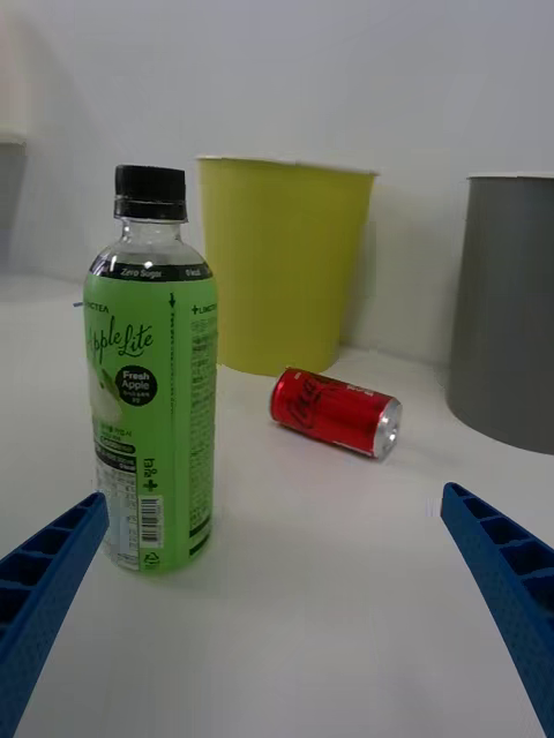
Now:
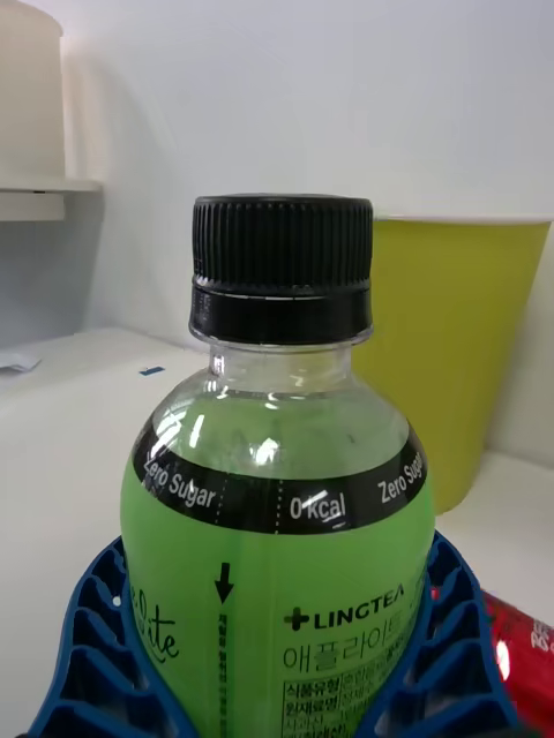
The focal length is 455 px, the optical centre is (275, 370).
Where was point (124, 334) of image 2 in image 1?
[47, 280]
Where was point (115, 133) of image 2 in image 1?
[40, 91]
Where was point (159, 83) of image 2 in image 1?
[85, 51]
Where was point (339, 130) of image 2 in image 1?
[241, 108]
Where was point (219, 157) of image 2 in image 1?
[142, 121]
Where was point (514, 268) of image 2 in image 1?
[349, 201]
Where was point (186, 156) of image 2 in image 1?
[111, 118]
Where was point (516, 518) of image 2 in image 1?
[359, 375]
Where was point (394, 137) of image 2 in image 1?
[280, 116]
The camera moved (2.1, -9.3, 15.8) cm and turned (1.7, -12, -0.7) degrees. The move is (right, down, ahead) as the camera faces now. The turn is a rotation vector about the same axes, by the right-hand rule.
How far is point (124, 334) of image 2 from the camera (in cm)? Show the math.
Same point in image 1: (47, 280)
Lens distortion: small
Corrected for the turn = (47, 280) rotated by (-1.7, 12, 0.7) degrees = (158, 298)
Shift in y = 298 - 334 = -36 px
Pixels from centre = 298 - 370 = -72 px
Depth = (focal length * move down - pixels from centre * move ahead) / shift = (455 * (-9.3) - (-72) * 15.8) / (-36) = (-4231.5 - (-1137.6)) / (-36) = -3093.9 / (-36) = 85.9 cm
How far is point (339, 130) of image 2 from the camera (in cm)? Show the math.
Same point in image 1: (241, 108)
Lens distortion: small
Corrected for the turn = (241, 108) rotated by (-1.7, 12, 0.7) degrees = (340, 124)
Shift in y = 124 - 130 = -6 px, too small to triangulate
Depth by eye ~ 48.3 cm
